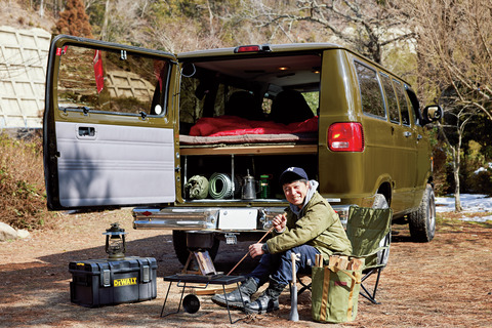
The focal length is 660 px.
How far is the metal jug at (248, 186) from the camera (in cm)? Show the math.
Edge pixels: (248, 169), (248, 200)
Actual span ≈ 32.3 cm
Span in pixels = 200 - 169 = 31 px
Distance from the camera = focal length × actual span / span in pixels = 660 × 32.3 / 31 = 687.7 cm
